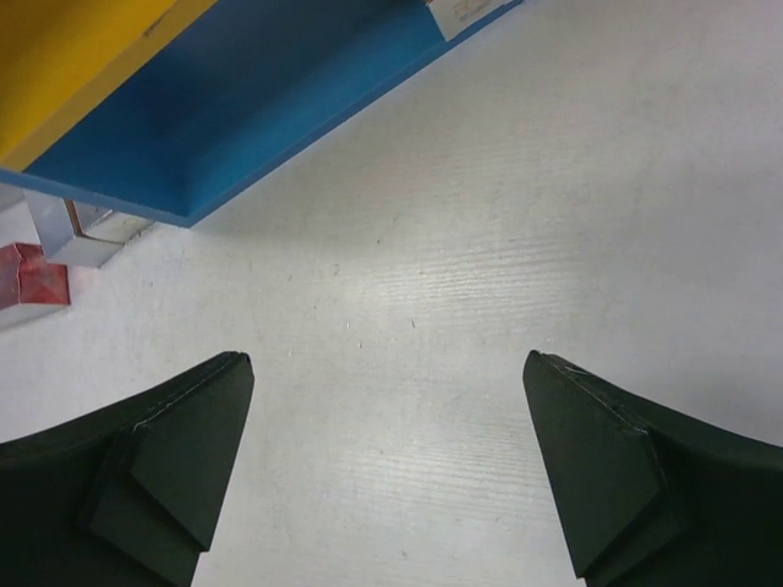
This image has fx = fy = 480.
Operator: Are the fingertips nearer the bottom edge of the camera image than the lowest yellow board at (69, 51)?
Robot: yes
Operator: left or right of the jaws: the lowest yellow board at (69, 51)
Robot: left
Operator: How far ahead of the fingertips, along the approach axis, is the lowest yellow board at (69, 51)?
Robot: 15.2 centimeters
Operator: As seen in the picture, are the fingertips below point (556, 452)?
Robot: no
